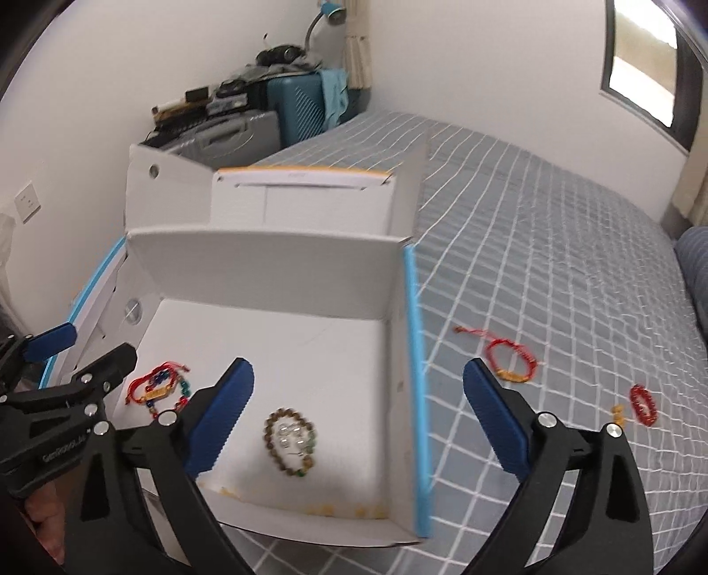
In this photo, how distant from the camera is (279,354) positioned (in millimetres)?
290

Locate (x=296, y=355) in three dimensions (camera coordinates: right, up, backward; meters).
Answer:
(-0.072, -0.075, -0.291)

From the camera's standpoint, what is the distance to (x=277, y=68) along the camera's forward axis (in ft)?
2.39

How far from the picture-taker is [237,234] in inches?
9.66

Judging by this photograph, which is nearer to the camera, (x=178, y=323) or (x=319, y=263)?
(x=319, y=263)

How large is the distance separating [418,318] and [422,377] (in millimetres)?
45

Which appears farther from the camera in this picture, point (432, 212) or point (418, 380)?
point (432, 212)

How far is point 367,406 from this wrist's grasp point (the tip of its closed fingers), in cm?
15.2

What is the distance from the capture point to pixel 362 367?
0.29 m

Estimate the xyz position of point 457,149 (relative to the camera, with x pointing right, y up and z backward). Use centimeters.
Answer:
(33.4, 48.4, -81.9)

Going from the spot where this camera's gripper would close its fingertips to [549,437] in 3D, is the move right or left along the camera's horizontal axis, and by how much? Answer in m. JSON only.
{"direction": "right", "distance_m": 0.055}

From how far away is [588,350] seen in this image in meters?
0.30

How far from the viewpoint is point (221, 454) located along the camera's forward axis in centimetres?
20.5

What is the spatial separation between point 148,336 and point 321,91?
99.2 centimetres

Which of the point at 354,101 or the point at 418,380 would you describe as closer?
the point at 418,380

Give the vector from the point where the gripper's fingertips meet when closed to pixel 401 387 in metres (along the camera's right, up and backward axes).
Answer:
(0.030, -0.041, -0.072)

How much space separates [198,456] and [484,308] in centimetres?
37.2

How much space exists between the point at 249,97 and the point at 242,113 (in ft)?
0.25

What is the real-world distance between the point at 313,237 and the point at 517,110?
3.505 feet

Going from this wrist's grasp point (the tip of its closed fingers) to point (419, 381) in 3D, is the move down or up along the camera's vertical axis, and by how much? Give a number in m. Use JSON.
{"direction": "down", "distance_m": 0.020}

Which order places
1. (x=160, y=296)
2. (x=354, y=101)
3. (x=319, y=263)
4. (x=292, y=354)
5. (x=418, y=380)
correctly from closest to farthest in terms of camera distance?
(x=418, y=380)
(x=319, y=263)
(x=292, y=354)
(x=160, y=296)
(x=354, y=101)

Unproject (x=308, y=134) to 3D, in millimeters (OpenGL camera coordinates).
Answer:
(-200, 581, -899)

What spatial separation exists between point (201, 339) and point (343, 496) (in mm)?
241

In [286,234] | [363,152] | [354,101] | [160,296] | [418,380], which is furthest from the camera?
[354,101]

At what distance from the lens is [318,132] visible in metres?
0.93

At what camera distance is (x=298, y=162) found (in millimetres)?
725

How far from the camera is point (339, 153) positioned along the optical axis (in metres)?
0.78
